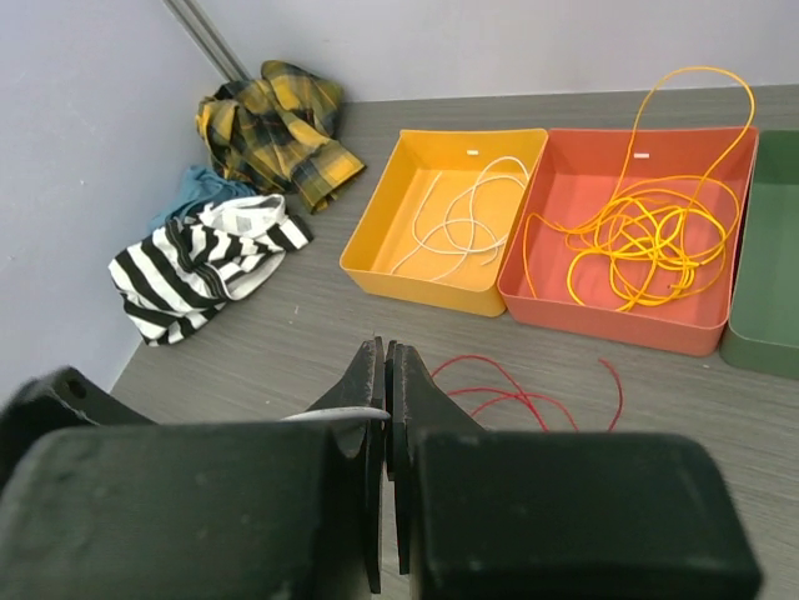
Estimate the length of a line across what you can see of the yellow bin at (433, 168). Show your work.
Physical size ≈ 20.5 cm
Edges: (418, 302), (459, 132)
Size in the image = √((459 − 418)² + (302 − 132)²) = 175 px
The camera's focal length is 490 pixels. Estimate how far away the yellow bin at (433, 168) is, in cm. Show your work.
Depth = focal length × physical size / size in the image = 490 × 20.5 / 175 = 57.4 cm
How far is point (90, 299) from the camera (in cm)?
69.9
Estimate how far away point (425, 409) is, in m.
0.092
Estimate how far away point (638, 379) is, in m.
0.419
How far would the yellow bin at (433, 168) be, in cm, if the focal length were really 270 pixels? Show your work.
Depth = focal length × physical size / size in the image = 270 × 20.5 / 175 = 31.6 cm
